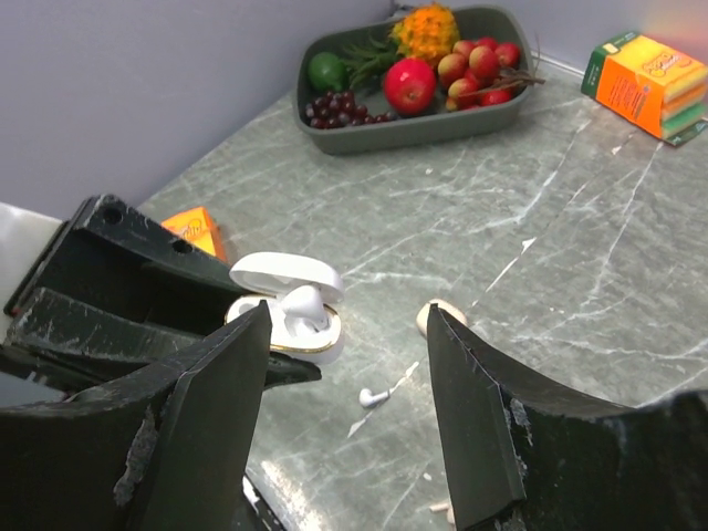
**What forward advance puts the fingertips level with the flipped-open lid?
(A) 7.6 cm
(B) 1.7 cm
(C) 3.6 cm**
C

**does the gripper need to shift left to line up with the flipped-open lid
(A) Yes
(B) No**
A

**side-to-side offset of the white stemmed earbud at (367,398) from fingertips**
right 1.1 cm

**What's the forward offset of the white stemmed earbud at (367,398) from the fingertips along the tool axis?
(A) 10.5 cm
(B) 4.9 cm
(C) 22.7 cm**
A

